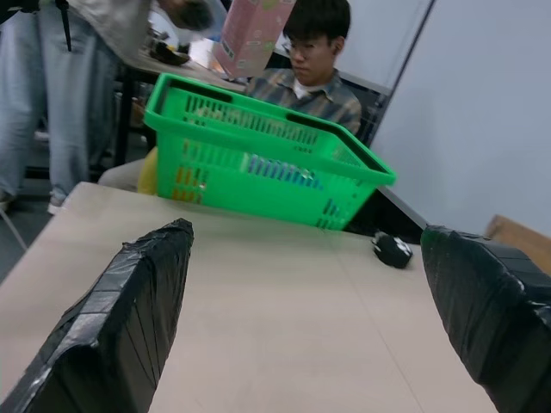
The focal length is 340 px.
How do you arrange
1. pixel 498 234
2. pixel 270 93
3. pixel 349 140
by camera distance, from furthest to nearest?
pixel 270 93
pixel 349 140
pixel 498 234

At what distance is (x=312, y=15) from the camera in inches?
33.11

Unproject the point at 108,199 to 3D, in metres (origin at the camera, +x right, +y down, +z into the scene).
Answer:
(-0.233, -0.010, 0.484)

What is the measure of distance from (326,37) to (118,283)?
948 millimetres

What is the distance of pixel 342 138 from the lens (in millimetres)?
753

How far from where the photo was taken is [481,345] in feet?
0.238

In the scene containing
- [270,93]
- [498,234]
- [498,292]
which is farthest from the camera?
[270,93]

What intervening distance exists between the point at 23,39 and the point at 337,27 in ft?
3.317

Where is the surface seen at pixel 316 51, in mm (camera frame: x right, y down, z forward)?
(118, -410, 892)

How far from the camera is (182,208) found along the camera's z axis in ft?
1.688

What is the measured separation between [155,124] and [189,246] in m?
0.398

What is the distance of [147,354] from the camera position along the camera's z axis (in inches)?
2.75

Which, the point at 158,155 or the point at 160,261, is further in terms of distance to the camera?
the point at 158,155

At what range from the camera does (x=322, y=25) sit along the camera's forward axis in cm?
85.4

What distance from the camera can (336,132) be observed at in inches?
30.95

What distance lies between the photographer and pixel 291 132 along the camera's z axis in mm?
789

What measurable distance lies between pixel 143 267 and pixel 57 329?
19 millimetres

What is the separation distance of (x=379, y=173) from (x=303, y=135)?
0.285 metres

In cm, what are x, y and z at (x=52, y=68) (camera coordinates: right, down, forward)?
(-73.9, -46.7, 113.4)

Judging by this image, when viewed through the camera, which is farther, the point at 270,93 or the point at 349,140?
the point at 270,93

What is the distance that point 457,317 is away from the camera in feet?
0.271

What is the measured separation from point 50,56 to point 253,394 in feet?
4.219
